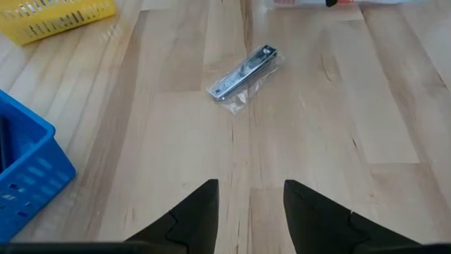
With depth held fixed, what translation aligns the gripper with the blue basket at [12, 193]?
[A] left 0.15 meters, up 0.03 meters
[B] left 0.15 meters, down 0.03 meters
[C] right 0.15 meters, down 0.03 meters
[D] right 0.15 meters, up 0.03 meters
[B]
How far is the blue basket at [12, 193] in front of your fingers, counting only the gripper's forward direction?
[A] 0.09 meters
[B] 0.18 meters
[C] 0.05 meters
[D] 0.03 meters
[C]
